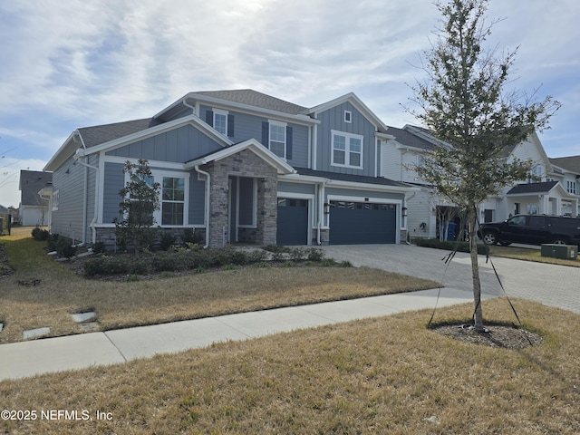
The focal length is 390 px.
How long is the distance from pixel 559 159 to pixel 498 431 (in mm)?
47146

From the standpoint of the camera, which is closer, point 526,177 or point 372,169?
point 526,177

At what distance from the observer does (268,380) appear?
3.52m

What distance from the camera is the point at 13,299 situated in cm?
654

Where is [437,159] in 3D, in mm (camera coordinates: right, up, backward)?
(2105, 823, -5570)

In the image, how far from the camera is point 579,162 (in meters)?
38.7

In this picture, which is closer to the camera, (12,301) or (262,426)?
(262,426)

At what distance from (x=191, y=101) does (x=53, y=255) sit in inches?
303

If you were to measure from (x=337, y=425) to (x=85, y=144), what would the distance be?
12.7 meters

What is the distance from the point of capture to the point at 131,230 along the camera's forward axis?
1058cm

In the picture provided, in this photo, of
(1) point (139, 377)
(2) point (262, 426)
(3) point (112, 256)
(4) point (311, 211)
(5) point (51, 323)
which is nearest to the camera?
(2) point (262, 426)

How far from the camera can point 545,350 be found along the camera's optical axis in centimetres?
446

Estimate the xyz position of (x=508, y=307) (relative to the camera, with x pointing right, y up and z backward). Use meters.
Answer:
(3.76, -1.55, -6.70)

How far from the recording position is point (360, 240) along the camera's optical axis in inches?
764

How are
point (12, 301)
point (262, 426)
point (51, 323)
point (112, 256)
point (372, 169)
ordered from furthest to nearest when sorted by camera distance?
point (372, 169) → point (112, 256) → point (12, 301) → point (51, 323) → point (262, 426)

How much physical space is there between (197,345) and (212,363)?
0.77 meters

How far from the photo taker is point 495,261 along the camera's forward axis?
14367 millimetres

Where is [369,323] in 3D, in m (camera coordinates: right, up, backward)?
(1.12, -1.50, -5.52)

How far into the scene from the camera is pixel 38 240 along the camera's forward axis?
2000 cm

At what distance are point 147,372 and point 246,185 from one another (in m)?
13.8

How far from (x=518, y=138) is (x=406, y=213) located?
17.2 metres

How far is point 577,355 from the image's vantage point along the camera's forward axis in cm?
434
